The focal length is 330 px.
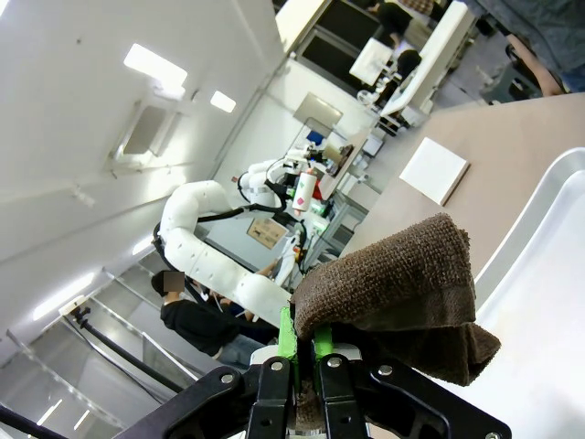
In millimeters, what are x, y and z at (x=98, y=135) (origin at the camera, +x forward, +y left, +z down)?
(2289, 1547, -727)

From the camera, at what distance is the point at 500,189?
46.3 centimetres

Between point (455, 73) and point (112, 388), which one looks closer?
point (112, 388)

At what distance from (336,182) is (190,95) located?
7.030 feet

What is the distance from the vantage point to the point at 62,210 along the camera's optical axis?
229.4cm

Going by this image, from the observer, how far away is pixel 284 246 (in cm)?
327.1

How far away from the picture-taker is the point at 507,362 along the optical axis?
0.28 metres

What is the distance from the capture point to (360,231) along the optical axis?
3.522 ft

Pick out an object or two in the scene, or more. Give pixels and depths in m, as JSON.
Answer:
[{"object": "cloth", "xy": [394, 292], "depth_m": 0.116}]

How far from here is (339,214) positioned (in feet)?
7.83

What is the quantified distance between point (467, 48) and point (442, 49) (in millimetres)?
3102

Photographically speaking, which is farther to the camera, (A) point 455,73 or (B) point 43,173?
(A) point 455,73

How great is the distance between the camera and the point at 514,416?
22.6cm

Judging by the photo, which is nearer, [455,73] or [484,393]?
[484,393]

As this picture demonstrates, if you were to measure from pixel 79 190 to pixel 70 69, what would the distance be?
42.79 inches

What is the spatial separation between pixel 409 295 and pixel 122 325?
3.93 metres

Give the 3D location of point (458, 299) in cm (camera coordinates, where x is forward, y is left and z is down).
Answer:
(11.6, -6.4, 2.8)

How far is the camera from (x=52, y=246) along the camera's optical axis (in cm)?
236.0
